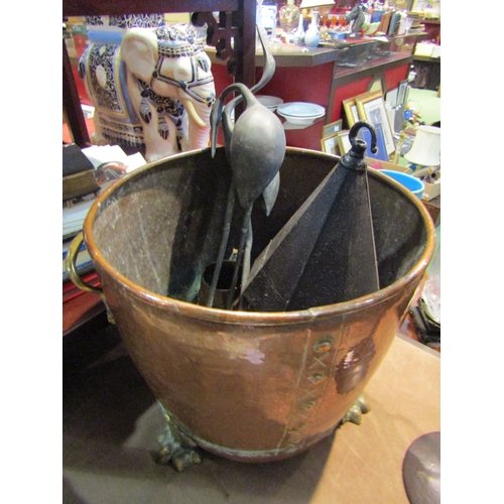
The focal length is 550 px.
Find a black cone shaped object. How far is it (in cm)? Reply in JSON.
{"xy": [322, 244], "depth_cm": 69.4}
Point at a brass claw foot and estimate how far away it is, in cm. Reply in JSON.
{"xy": [176, 448], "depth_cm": 76.4}
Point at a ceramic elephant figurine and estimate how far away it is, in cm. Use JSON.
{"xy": [149, 88], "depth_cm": 104.2}
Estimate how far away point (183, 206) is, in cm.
85.3
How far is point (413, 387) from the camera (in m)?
0.882
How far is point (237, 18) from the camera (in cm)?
89.8
